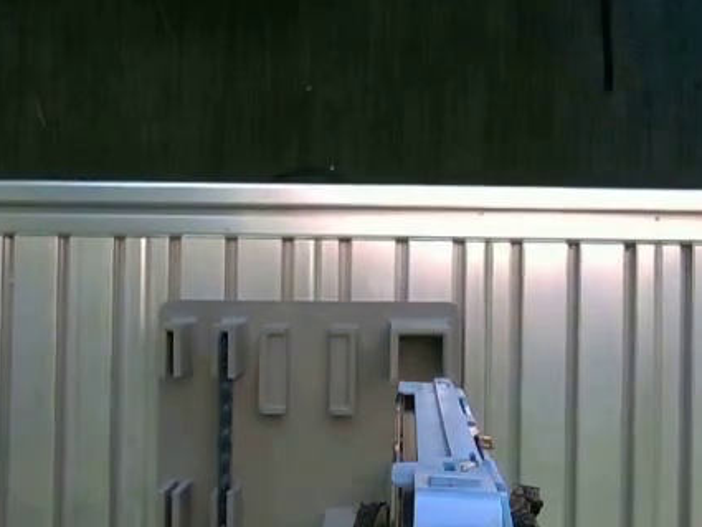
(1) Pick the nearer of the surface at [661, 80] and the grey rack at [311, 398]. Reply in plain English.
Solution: In the comparison between the surface at [661, 80] and the grey rack at [311, 398], the closer to the camera is the grey rack at [311, 398].
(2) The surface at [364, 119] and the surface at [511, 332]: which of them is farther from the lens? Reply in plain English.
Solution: Seen from the camera, of the surface at [364, 119] and the surface at [511, 332] the further one is the surface at [364, 119].
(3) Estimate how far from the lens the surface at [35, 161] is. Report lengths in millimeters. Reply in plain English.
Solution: The distance from the camera to the surface at [35, 161] is 1331 mm.
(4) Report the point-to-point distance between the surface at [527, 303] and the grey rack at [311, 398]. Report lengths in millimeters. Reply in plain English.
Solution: As the crow flies, the surface at [527, 303] to the grey rack at [311, 398] is 162 mm.
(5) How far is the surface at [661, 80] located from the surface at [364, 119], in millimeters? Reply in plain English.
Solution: Going straight from the surface at [661, 80] to the surface at [364, 119] covers 589 mm.
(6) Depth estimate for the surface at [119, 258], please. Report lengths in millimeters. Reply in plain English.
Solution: The camera depth at the surface at [119, 258] is 472 mm.
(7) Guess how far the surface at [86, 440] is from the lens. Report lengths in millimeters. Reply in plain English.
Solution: The camera sees the surface at [86, 440] at a depth of 469 mm.
